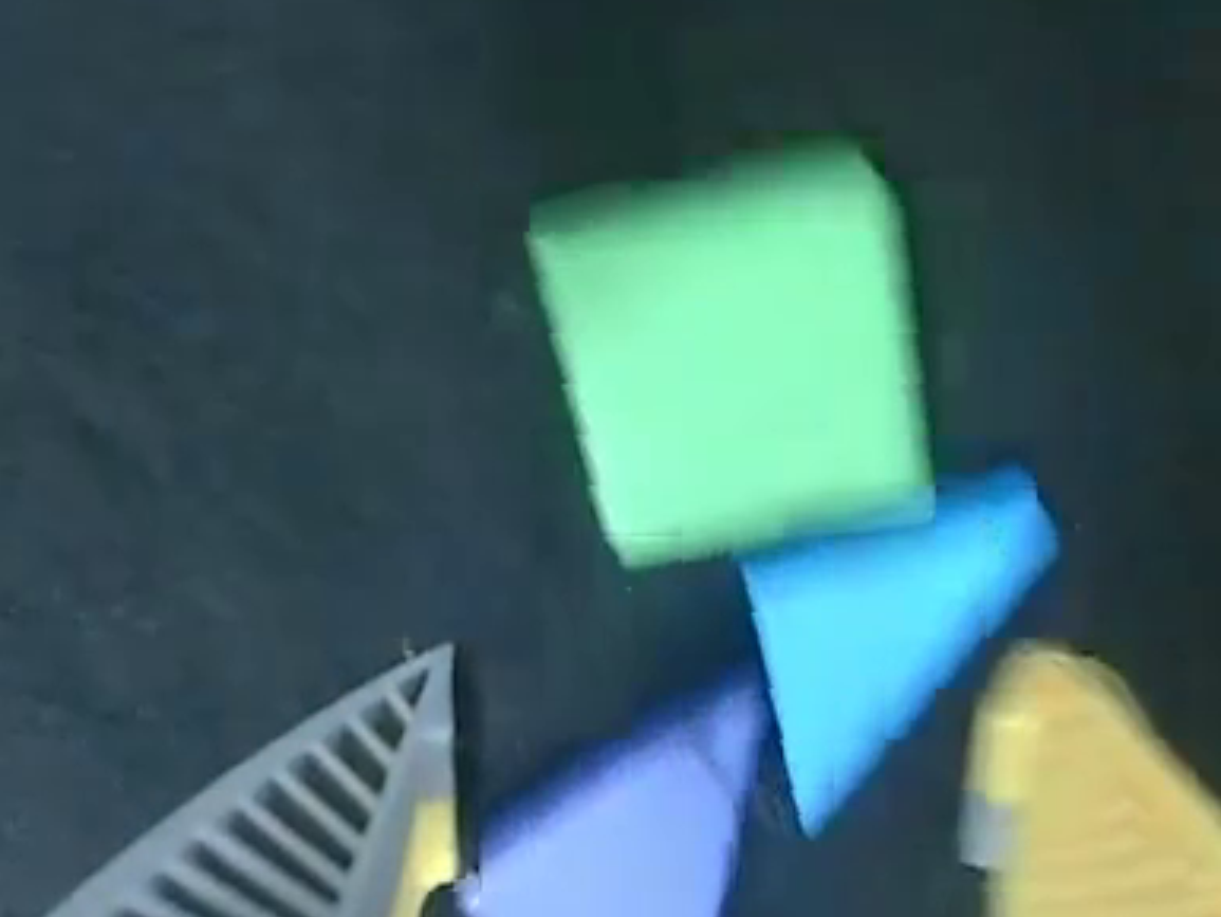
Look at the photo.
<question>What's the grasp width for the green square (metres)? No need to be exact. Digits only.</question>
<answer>0.03</answer>
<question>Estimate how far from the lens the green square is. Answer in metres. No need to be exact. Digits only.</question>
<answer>0.14</answer>
